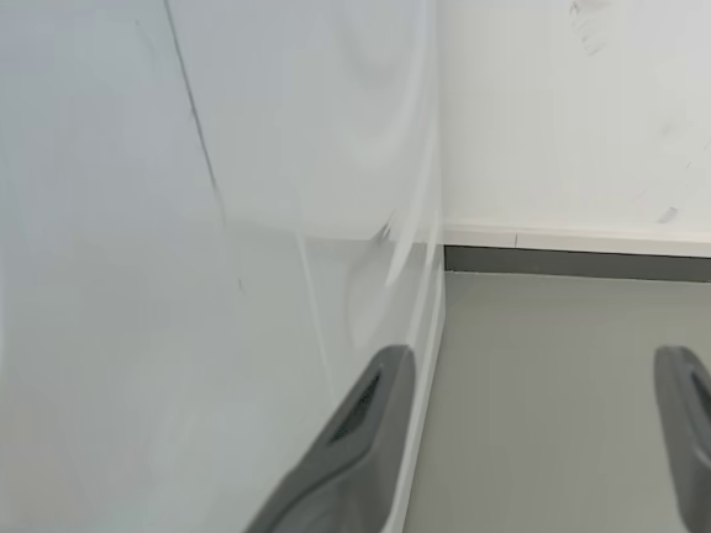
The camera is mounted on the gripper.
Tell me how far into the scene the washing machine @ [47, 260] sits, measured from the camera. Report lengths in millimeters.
228 mm

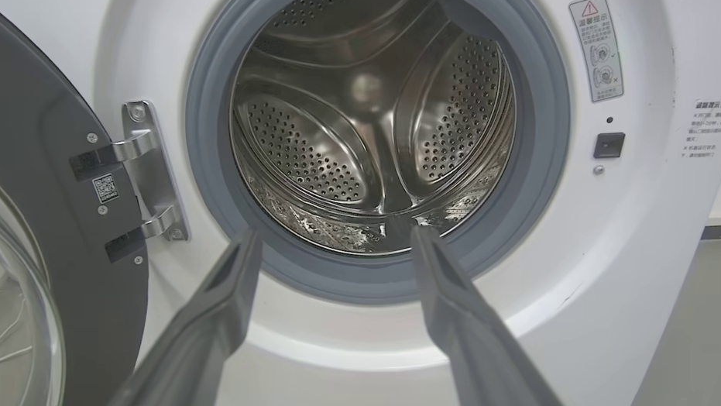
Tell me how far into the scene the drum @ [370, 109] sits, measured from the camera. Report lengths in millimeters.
722 mm

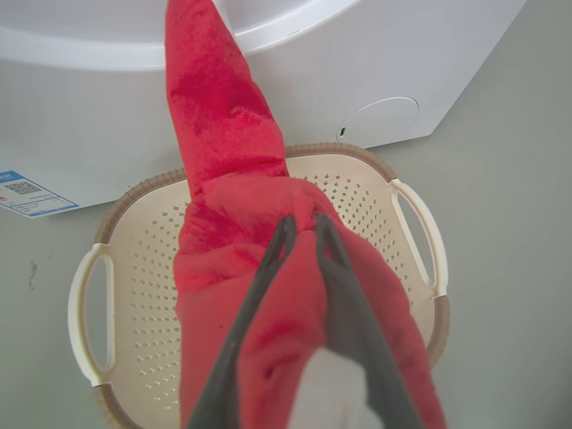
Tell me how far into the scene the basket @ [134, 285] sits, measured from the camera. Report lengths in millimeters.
318 mm

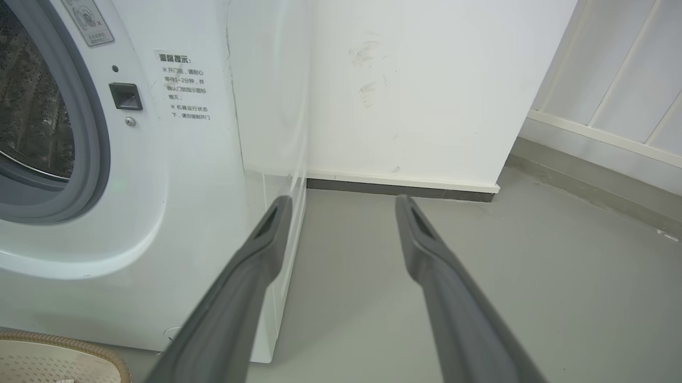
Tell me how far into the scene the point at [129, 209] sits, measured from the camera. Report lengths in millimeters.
293 mm

